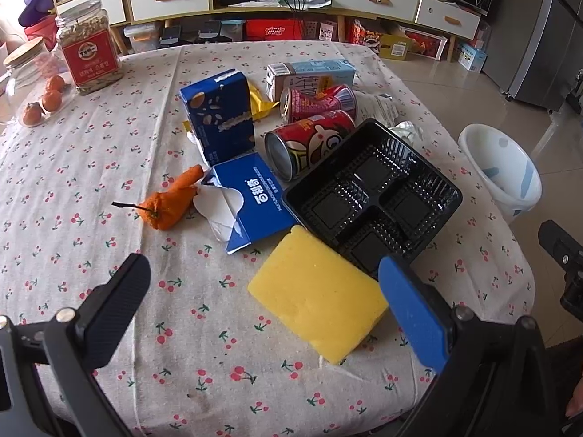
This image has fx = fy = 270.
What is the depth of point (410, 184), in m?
0.22
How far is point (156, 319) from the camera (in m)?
0.18
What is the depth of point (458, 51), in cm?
130.5
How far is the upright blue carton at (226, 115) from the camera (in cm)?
25.3
